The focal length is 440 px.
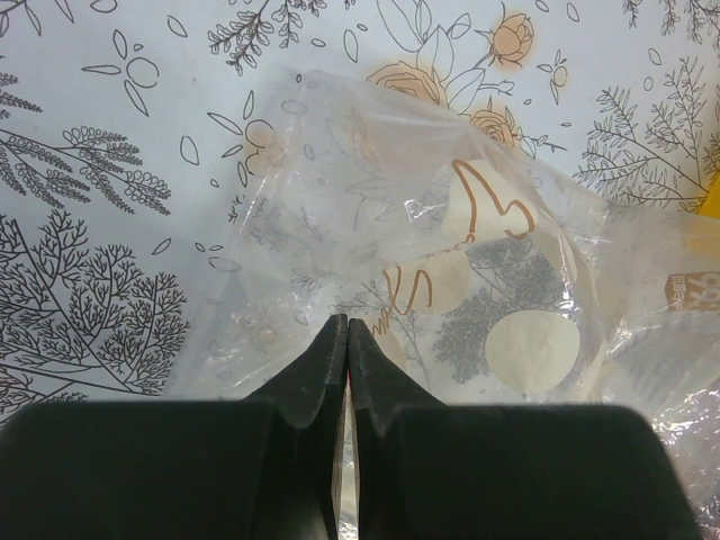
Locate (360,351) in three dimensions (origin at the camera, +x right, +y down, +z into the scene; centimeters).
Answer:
(0.2, 1.9, 10.9)

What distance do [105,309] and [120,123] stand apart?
5.8 cm

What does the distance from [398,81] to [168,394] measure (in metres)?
0.14

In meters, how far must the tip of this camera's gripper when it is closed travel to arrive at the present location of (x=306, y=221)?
0.04

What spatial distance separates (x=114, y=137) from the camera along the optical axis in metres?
0.13

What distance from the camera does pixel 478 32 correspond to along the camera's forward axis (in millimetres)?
160

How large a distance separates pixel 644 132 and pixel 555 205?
6.1cm

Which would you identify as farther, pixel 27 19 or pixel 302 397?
pixel 27 19

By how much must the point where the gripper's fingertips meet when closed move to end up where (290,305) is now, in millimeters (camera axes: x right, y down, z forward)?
(-21, -6, 16)

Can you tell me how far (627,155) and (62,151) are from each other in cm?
23.3

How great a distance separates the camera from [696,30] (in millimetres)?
202

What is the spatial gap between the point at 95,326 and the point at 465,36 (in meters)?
0.16

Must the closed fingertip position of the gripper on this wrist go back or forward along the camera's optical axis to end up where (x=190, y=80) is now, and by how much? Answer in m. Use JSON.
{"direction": "back", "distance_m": 0.020}

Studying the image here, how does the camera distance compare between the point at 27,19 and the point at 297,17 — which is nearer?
the point at 27,19

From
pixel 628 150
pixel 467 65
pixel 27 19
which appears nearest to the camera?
pixel 27 19

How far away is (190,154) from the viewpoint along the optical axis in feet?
0.45

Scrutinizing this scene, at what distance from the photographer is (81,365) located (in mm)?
143

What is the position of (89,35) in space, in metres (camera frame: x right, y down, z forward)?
(-0.070, -0.064, 0.117)

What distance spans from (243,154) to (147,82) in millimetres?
33

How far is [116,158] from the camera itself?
12.8 centimetres

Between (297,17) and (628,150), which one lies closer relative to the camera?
(297,17)

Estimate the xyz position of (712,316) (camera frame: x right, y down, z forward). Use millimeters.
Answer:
(150, 18, 181)

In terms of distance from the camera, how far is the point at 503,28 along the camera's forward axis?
16.3 centimetres

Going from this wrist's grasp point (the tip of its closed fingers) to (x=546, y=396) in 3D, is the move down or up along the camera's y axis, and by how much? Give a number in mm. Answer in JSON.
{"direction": "down", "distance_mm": 22}

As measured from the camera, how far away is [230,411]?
0.03 m

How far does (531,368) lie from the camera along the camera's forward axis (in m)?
0.14

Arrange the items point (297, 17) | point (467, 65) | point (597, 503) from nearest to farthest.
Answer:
point (597, 503) < point (297, 17) < point (467, 65)
